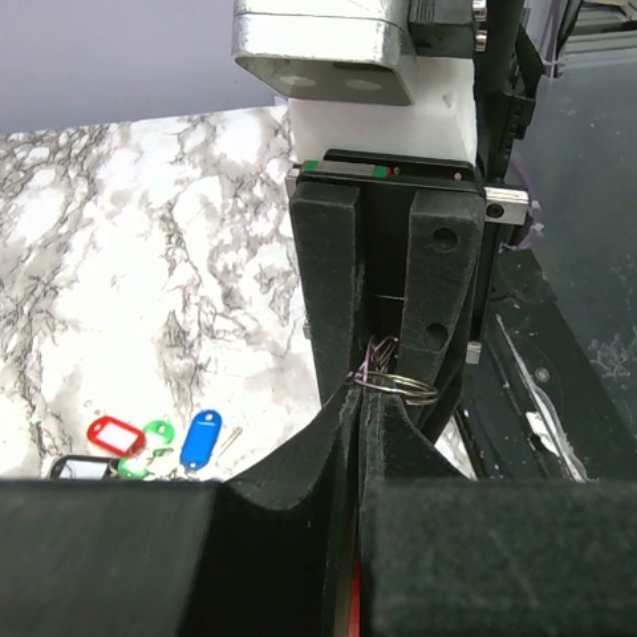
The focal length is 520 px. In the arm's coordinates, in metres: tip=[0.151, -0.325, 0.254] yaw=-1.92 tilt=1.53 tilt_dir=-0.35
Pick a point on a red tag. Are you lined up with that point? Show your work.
Red tag: at (110, 434)
Spot straight below the gripper: (364, 576)
Gap right in the picture ≈ -0.190 m
Gap up in the picture ≈ 0.094 m
Picture right, in the arm's axes = (cos(yaw), sin(yaw)) = (cos(-1.92), sin(-1.92)) = (-0.342, -0.940)
Picture up, in the arm's axes = (-sin(yaw), cos(yaw)) = (0.940, -0.342)
Move = gap right × picture right + gap up × picture up = -0.190 × (-0.342, -0.940) + 0.094 × (0.940, -0.342) = (0.153, 0.146) m
Goal = tip + move = (0.151, -0.325) + (0.153, 0.146) = (0.304, -0.179) m
Distance to move = √(0.153² + 0.146²) = 0.211 m
Lined up (within 0.02 m)? 0.211 ≥ 0.02, so no
